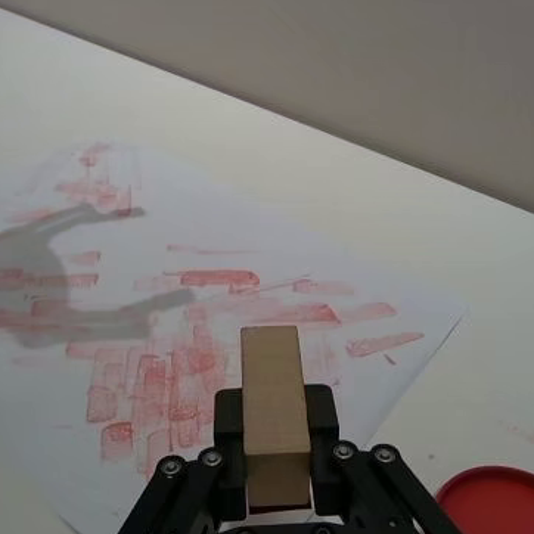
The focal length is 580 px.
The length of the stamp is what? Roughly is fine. 0.05m.
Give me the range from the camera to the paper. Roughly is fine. 0.30m.
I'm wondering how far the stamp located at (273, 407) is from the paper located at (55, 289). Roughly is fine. 0.18m.
